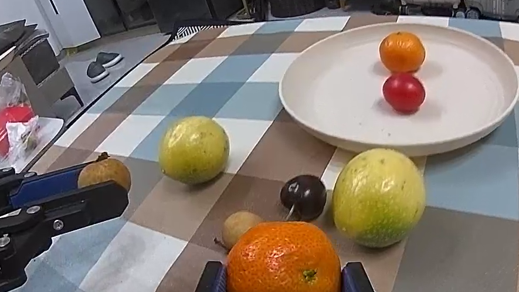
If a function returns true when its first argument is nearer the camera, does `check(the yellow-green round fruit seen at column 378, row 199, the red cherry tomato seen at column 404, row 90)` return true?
yes
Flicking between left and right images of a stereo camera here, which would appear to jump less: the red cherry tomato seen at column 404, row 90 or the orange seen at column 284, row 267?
the red cherry tomato
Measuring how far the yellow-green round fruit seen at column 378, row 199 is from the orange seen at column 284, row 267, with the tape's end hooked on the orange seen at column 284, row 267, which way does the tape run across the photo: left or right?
right
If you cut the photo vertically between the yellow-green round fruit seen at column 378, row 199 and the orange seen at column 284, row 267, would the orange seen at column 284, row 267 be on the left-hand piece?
yes
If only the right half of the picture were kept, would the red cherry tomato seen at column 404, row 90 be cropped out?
no
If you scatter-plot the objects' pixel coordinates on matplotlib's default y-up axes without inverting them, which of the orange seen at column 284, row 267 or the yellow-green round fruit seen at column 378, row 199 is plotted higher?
the orange
